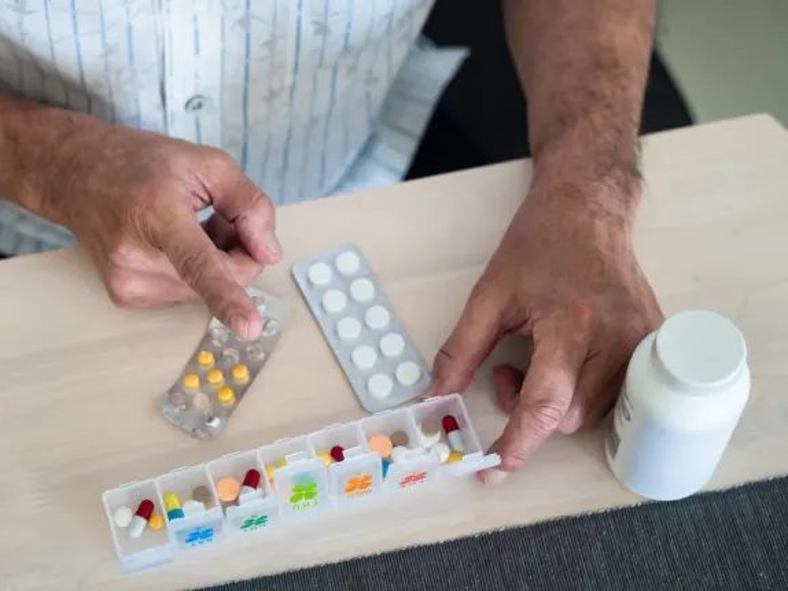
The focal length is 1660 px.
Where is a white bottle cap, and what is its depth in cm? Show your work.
Location: (700, 348)
Opposite edges: (656, 339), (744, 359)
Apparent size = √((744 - 656)² + (359 - 339)²) = 90 px
Physical size ≈ 3.4 cm
Depth = focal length · physical size / apparent size = 1660 · 3.4 / 90 = 62.7 cm
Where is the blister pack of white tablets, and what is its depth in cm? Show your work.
Location: (361, 328)
Opposite edges: (319, 255), (404, 401)
Apparent size = √((404 - 319)² + (401 - 255)²) = 169 px
Physical size ≈ 7.5 cm
Depth = focal length · physical size / apparent size = 1660 · 7.5 / 169 = 73.7 cm
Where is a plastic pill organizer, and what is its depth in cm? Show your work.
Location: (294, 481)
Opposite edges: (113, 531), (475, 432)
Apparent size = √((475 - 113)² + (531 - 432)²) = 375 px
Physical size ≈ 15.5 cm
Depth = focal length · physical size / apparent size = 1660 · 15.5 / 375 = 68.6 cm
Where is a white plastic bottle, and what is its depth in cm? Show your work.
Location: (678, 405)
Opposite edges: (643, 495), (715, 314)
Apparent size = √((715 - 643)² + (495 - 314)²) = 195 px
Physical size ≈ 7.5 cm
Depth = focal length · physical size / apparent size = 1660 · 7.5 / 195 = 63.8 cm
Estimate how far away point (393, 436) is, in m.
0.705
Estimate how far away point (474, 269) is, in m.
0.758
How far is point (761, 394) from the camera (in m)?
0.711
